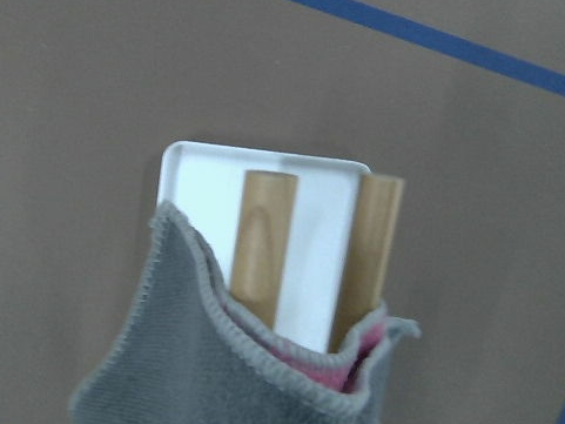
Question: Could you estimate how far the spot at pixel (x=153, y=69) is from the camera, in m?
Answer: 0.261 metres.

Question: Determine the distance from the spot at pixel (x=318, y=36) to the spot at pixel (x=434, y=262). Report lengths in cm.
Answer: 13.3 centimetres.

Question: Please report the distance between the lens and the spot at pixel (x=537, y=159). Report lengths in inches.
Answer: 11.7 inches.

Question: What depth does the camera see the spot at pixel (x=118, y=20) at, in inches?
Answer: 10.0 inches.

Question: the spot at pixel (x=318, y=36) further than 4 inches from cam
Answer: Yes.

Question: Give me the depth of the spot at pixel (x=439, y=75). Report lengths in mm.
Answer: 282 millimetres.

